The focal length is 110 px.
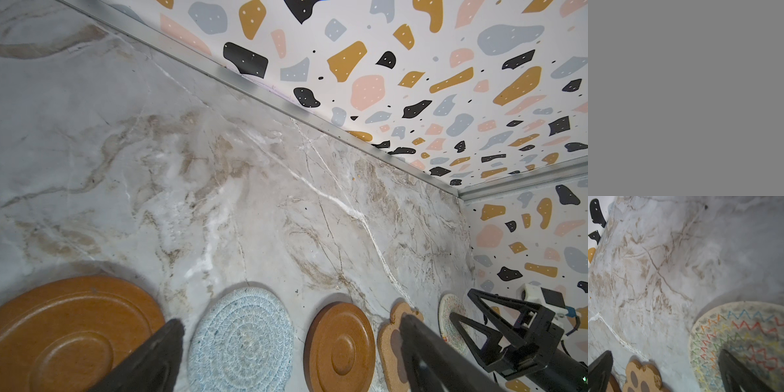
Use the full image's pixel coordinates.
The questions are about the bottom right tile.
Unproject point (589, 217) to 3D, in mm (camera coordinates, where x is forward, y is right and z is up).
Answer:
(194, -200, 150)

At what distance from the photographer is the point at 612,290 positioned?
194 millimetres

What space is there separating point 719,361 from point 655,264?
0.119m

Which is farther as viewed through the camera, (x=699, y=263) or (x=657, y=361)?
(x=657, y=361)

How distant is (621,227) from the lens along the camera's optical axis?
16.6 centimetres

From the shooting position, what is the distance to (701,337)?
0.367 feet

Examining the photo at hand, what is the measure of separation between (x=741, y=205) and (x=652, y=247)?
0.097m

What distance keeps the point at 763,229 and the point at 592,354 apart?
0.422 m

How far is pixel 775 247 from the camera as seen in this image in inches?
3.46

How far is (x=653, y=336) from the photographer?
0.150 meters

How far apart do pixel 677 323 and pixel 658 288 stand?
4.8 centimetres

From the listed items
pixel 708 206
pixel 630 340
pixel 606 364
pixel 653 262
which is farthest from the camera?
pixel 630 340

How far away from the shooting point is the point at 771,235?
0.290 ft

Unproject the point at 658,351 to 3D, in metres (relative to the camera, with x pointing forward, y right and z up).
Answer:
(0.147, -0.039, -0.074)

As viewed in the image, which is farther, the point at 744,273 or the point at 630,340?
the point at 630,340

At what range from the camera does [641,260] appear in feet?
0.492

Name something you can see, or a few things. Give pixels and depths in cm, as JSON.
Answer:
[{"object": "cream woven coaster", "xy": [757, 340], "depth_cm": 9.1}]

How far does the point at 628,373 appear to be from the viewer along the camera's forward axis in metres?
0.176
